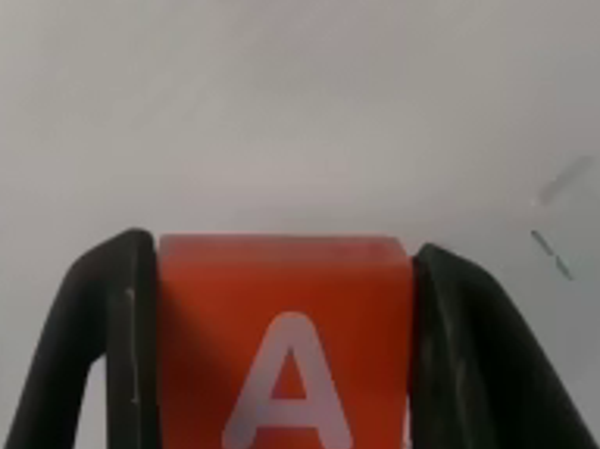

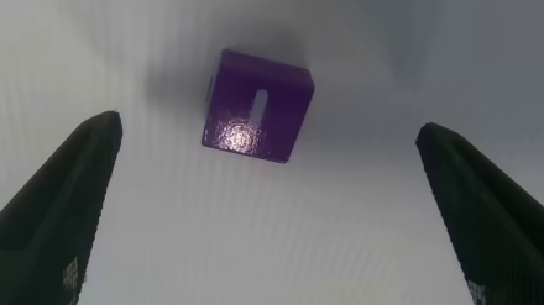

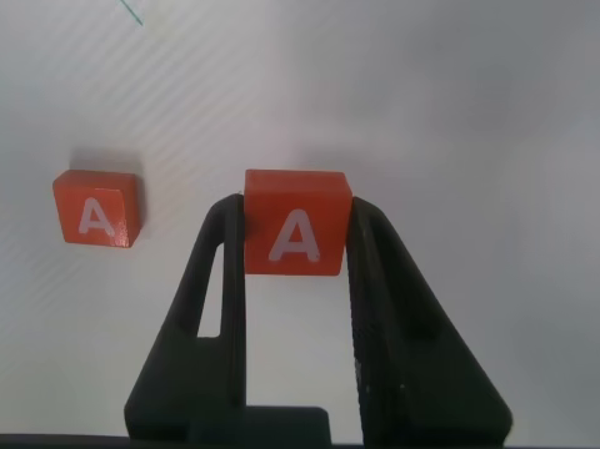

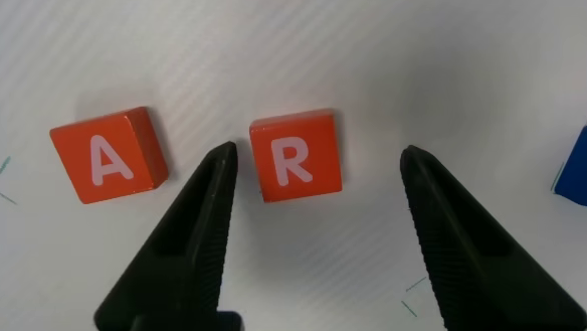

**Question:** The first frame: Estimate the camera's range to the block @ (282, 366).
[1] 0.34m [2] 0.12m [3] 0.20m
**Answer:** 2

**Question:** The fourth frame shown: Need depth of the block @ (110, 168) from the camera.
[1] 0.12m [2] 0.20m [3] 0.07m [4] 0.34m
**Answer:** 1

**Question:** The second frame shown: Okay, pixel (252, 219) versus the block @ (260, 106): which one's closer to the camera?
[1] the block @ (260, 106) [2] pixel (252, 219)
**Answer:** 1

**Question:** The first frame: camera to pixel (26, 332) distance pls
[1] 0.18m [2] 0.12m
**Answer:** 1

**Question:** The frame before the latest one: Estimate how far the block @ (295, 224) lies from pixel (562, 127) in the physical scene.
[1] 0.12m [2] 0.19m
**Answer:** 1

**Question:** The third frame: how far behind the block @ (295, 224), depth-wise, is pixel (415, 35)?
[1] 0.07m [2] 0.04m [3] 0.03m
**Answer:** 3

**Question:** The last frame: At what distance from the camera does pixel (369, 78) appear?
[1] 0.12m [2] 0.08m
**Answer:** 1

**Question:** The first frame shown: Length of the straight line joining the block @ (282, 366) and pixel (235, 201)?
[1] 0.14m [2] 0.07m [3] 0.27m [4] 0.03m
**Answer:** 2

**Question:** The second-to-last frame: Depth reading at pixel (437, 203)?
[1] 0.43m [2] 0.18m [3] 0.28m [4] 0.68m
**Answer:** 2

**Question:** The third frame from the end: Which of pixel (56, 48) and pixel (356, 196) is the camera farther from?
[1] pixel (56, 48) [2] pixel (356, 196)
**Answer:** 2

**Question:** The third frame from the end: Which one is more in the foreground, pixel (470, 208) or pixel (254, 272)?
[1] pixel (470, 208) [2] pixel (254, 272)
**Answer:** 1

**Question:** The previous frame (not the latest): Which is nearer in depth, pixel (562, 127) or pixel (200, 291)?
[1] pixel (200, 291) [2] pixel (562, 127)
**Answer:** 1

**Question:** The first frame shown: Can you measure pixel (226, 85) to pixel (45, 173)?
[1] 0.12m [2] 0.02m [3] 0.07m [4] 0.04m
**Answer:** 4

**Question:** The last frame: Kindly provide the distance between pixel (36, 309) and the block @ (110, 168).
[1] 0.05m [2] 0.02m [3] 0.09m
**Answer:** 3

